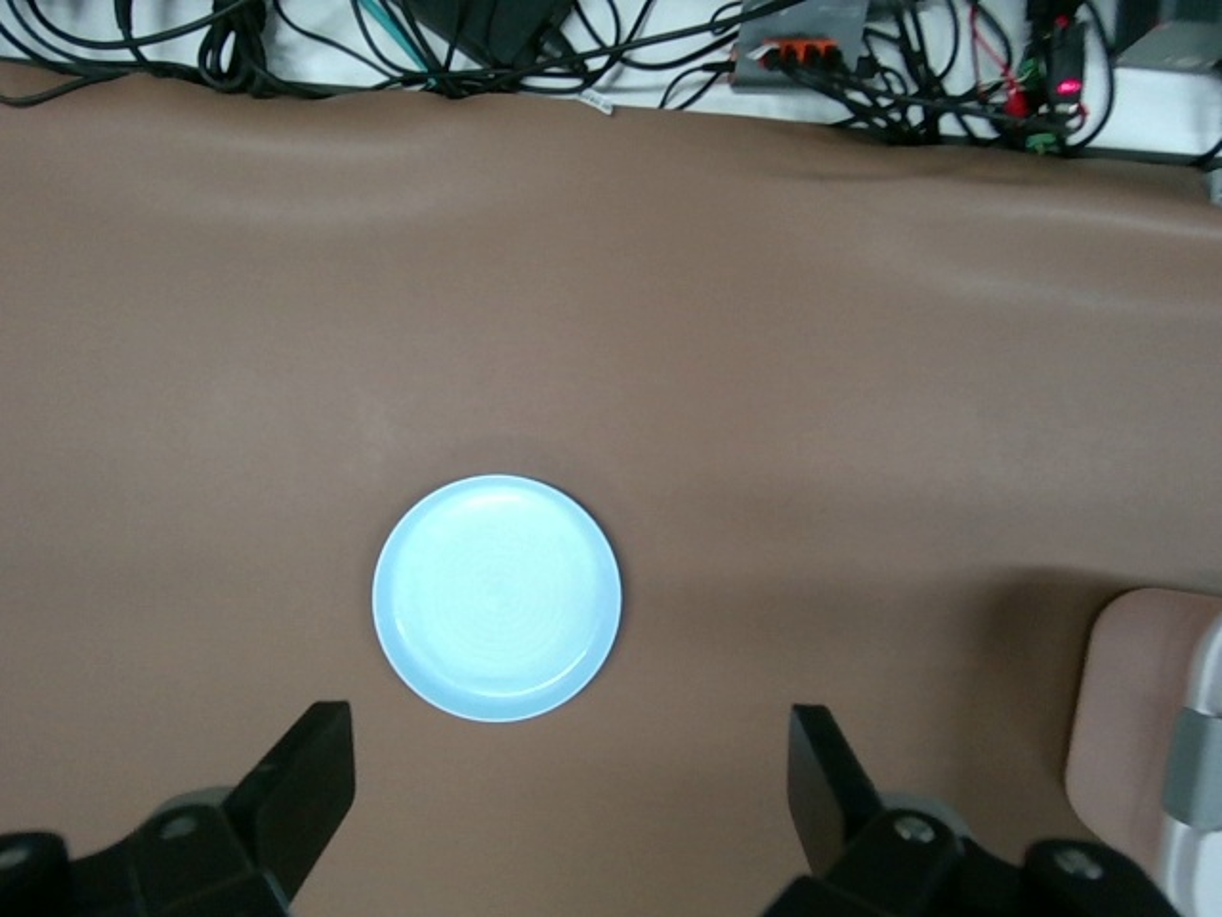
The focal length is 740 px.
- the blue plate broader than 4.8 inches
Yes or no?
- Yes.
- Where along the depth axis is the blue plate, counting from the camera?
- 22 inches.
